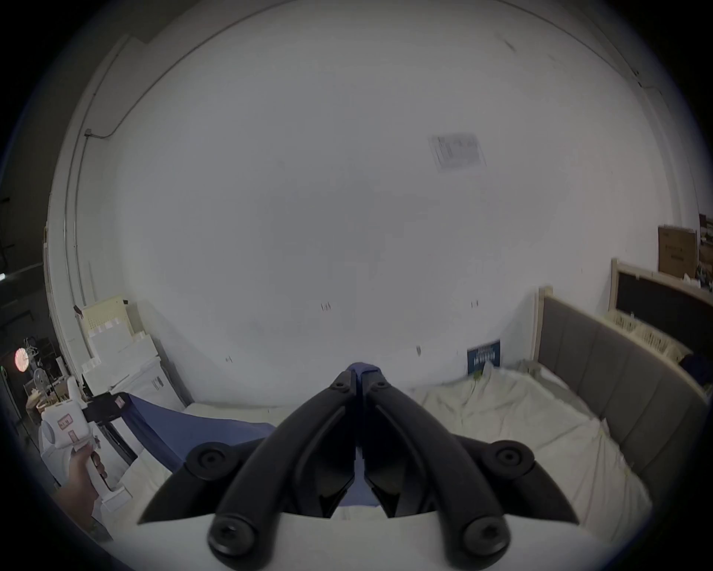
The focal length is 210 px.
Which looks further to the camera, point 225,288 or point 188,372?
point 188,372

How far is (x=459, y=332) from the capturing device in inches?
32.25

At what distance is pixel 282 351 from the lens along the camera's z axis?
2.969ft

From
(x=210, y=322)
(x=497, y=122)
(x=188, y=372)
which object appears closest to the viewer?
(x=497, y=122)

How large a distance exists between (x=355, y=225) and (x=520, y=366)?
3.139ft

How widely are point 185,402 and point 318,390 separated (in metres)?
1.130

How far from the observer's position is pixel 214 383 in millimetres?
1017

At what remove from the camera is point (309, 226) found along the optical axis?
78.0 centimetres

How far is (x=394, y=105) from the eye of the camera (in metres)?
0.643

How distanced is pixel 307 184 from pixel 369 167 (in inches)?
9.80

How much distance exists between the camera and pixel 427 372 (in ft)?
2.843

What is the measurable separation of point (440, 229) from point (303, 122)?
0.713 meters

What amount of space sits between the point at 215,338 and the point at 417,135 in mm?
1340

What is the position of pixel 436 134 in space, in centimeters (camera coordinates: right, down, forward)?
(31.8, -59.8, 65.9)

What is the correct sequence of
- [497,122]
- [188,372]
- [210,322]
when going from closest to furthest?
[497,122] < [210,322] < [188,372]

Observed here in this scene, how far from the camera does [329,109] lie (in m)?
0.667

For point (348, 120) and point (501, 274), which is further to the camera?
point (501, 274)

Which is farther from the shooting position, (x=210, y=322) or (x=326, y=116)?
(x=210, y=322)

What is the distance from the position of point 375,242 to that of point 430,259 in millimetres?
219

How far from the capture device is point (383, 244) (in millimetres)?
772

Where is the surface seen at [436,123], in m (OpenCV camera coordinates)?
(0.321, -0.653, 0.647)

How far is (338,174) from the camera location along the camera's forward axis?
28.68 inches

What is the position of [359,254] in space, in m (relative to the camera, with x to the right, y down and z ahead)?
(0.011, -0.117, 0.787)
